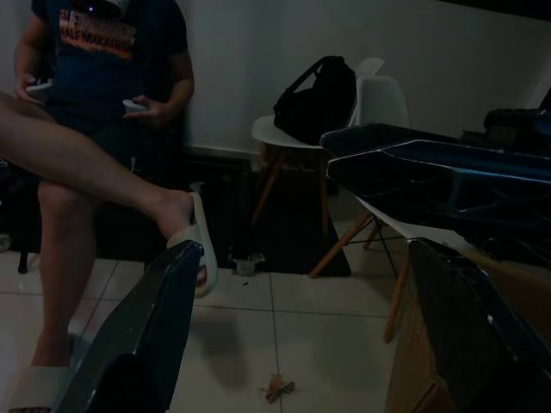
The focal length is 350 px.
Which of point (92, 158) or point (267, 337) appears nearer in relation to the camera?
point (92, 158)

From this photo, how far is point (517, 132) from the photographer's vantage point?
13.0cm

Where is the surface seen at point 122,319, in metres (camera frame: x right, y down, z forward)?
(-0.033, 0.024, 0.073)

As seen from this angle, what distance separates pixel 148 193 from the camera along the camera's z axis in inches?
29.13

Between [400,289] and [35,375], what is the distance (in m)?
0.981

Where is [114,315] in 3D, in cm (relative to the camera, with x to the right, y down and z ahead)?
(-3.6, 2.4, 7.6)

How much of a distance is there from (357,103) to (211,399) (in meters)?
0.907

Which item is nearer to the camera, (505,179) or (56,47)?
(505,179)

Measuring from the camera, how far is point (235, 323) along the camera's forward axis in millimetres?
1066

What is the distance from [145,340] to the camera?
69mm

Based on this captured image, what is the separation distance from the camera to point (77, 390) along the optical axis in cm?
6.6

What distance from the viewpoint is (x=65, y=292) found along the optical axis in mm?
783

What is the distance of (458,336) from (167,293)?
68 millimetres

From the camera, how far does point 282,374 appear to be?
943 millimetres

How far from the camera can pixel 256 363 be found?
3.161ft

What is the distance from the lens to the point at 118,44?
96.4 centimetres

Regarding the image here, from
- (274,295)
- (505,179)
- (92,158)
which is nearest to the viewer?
(505,179)

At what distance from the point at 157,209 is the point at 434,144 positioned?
0.702 meters

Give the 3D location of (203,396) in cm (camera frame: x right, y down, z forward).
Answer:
(-19.6, 48.3, 87.2)

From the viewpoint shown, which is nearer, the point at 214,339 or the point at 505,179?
the point at 505,179

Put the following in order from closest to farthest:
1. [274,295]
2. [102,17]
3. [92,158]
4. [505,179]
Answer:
[505,179], [92,158], [102,17], [274,295]

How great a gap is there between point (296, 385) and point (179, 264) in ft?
3.143

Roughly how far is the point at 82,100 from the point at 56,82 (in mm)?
104
